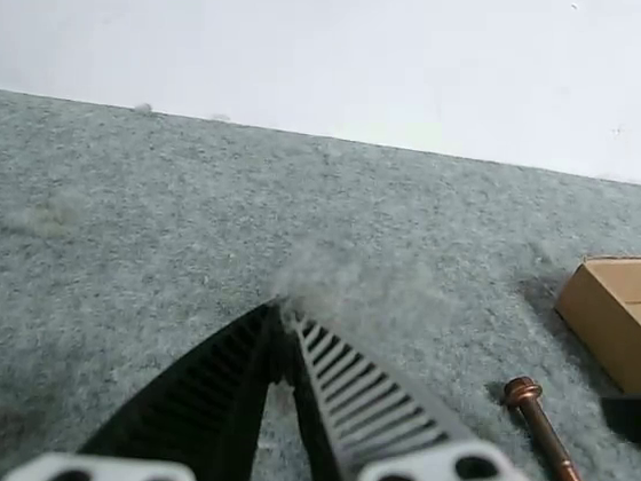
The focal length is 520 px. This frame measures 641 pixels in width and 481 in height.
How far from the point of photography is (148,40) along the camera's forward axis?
1.257ft

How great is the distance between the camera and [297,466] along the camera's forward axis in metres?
0.214

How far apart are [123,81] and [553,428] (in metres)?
0.373

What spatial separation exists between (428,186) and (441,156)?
6.4cm

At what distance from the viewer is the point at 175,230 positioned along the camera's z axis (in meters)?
0.311

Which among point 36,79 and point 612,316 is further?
point 36,79

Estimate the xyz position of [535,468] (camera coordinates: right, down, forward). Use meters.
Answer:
(0.099, 0.106, 0.243)

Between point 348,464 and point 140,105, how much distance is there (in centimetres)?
39.1

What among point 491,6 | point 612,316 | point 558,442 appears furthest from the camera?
point 491,6

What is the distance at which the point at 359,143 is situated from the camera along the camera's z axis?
1.510 ft

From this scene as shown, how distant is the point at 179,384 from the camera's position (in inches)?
3.90

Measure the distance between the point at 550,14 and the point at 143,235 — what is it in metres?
0.362

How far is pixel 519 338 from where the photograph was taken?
0.311 m

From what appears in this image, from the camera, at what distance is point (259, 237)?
325 millimetres

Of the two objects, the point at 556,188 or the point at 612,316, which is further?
the point at 556,188

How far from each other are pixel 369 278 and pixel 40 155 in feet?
0.750

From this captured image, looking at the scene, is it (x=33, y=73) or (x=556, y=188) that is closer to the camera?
(x=33, y=73)

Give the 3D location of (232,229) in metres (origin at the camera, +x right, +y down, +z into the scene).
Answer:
(-0.055, -0.007, 0.325)

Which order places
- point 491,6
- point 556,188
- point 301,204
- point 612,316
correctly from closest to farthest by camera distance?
point 612,316, point 301,204, point 491,6, point 556,188

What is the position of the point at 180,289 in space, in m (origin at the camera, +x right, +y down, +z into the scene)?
(-0.075, 0.026, 0.275)

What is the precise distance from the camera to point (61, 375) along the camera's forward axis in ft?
0.725

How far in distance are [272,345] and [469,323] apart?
214 millimetres

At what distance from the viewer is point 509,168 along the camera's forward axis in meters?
0.495
